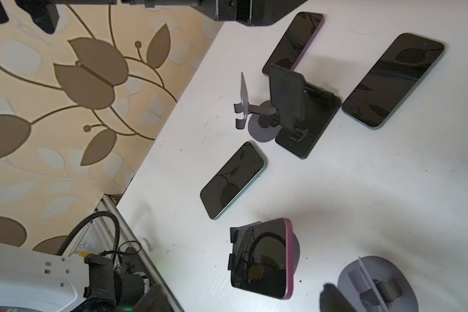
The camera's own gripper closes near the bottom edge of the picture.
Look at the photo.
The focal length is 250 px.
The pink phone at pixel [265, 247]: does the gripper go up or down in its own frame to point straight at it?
down
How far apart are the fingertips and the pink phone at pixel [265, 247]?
7.5 inches
